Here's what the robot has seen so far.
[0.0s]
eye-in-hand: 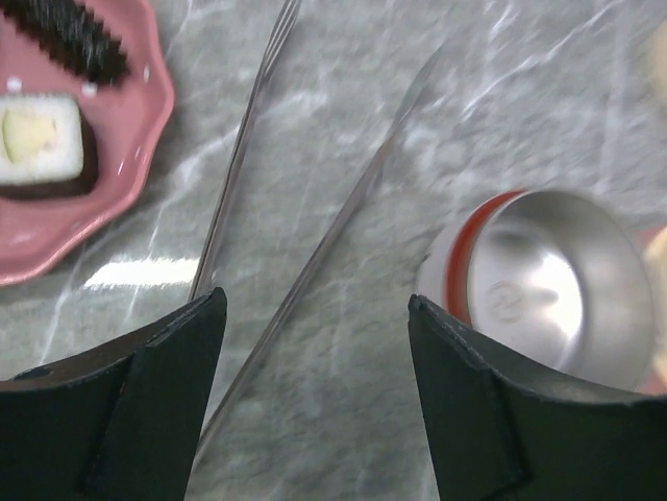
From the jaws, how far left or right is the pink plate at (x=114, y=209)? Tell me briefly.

Looks like 9.1 cm to the left.

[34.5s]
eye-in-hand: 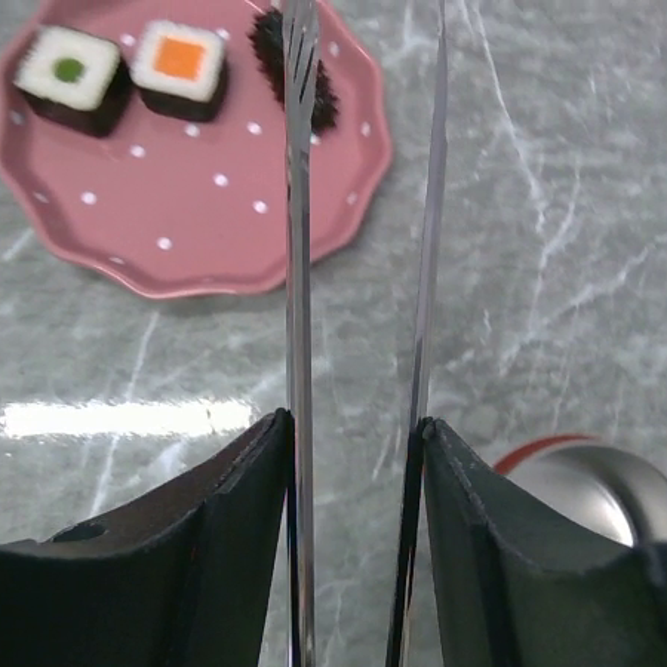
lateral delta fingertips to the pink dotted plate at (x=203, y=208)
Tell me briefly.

It's 8.6 cm to the left.

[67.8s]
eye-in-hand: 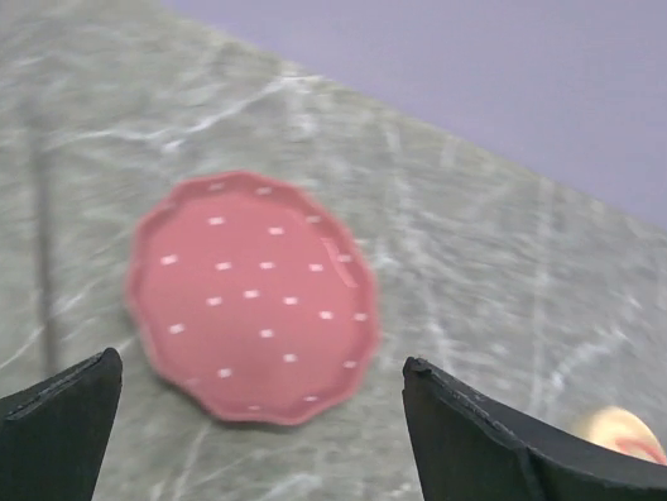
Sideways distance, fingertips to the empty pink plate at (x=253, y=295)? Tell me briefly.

Close to 1.6 cm to the left.

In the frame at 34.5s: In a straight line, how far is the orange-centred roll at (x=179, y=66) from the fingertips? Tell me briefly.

Estimated at 23.3 cm.

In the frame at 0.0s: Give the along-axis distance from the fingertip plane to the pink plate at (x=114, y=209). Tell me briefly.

4.7 cm forward.

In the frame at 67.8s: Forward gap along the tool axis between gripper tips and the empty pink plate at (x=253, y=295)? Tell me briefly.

The empty pink plate at (x=253, y=295) is 16.0 cm ahead.

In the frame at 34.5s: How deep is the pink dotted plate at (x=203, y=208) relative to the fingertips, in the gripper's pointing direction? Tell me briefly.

Approximately 16.7 cm.

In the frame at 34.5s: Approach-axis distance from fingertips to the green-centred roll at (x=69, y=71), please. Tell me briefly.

20.0 cm forward.

